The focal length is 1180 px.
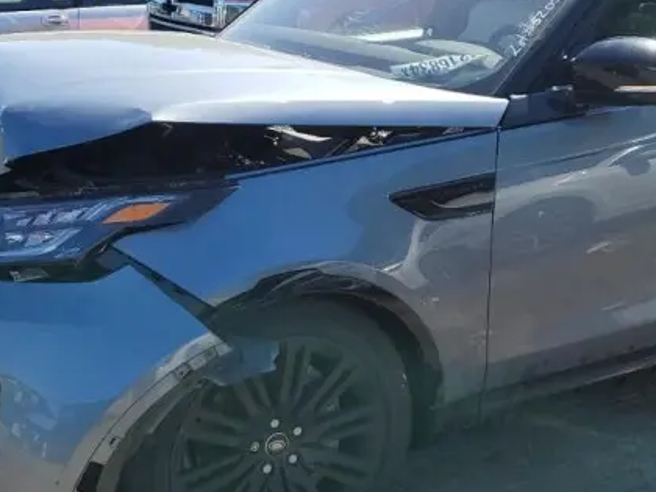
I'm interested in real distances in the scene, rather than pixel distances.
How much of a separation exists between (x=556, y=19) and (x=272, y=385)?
1461 mm

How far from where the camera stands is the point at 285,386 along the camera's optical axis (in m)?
3.12

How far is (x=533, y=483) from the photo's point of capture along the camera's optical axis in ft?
13.0

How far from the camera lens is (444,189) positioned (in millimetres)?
3308

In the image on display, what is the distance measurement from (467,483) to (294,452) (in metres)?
0.99

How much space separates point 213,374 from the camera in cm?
294

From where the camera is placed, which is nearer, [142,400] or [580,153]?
[142,400]

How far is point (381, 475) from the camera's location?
3357 millimetres

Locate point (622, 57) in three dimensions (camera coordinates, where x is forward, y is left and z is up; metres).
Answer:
(3.37, -0.86, 0.55)

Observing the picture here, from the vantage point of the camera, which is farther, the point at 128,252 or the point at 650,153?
the point at 650,153

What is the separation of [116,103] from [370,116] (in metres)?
0.68

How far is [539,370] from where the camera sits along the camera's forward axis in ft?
12.0

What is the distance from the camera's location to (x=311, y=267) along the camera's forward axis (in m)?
3.05

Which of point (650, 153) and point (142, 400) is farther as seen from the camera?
point (650, 153)

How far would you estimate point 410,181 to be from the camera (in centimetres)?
325

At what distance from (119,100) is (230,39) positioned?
1.38 m

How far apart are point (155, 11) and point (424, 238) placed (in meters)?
7.83

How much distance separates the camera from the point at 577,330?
3674 mm

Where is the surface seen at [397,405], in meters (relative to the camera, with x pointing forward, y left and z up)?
(3.32, -0.20, -0.45)

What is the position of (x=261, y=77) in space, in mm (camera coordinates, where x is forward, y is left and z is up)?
(3372, 187, 480)

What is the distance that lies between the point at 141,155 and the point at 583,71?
4.30ft
